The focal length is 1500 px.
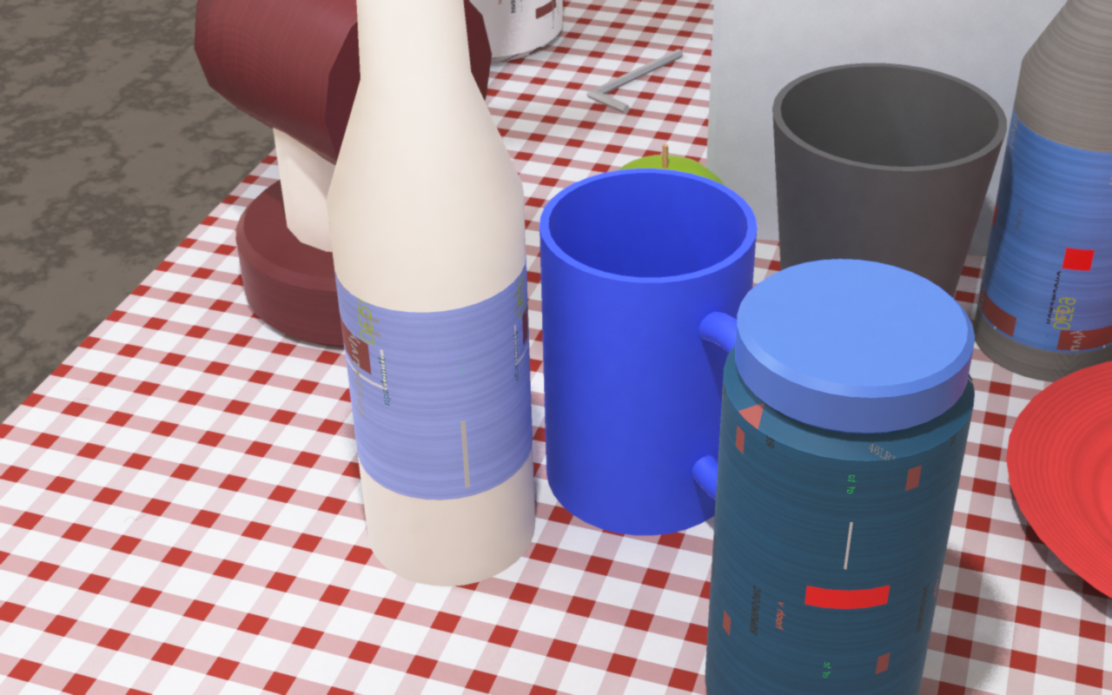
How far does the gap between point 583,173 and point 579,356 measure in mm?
261

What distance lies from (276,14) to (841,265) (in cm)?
26.4

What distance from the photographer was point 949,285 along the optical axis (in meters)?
0.566

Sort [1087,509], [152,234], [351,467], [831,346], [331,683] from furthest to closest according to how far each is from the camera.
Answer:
[152,234] → [351,467] → [1087,509] → [331,683] → [831,346]

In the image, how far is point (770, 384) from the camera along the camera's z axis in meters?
0.376

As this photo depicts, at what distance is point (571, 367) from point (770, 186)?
0.208 m

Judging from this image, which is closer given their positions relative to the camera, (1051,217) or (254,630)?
(254,630)

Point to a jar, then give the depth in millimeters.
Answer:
(836, 480), 378 millimeters

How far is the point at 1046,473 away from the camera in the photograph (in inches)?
21.18

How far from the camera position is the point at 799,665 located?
42.0 cm

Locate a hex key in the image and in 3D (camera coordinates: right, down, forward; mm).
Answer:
(627, 78), at (39, -147, 817)

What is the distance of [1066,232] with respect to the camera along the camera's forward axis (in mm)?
561

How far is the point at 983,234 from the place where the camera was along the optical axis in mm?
668

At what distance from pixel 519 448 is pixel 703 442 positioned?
65 mm

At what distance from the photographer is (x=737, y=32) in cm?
63.2

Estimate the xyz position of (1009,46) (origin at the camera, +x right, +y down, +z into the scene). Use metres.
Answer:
(0.186, -0.124, 0.615)

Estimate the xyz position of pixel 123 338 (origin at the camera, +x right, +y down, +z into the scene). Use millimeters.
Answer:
(-183, -4, 635)

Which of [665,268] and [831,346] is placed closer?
[831,346]

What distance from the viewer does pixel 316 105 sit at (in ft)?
1.817
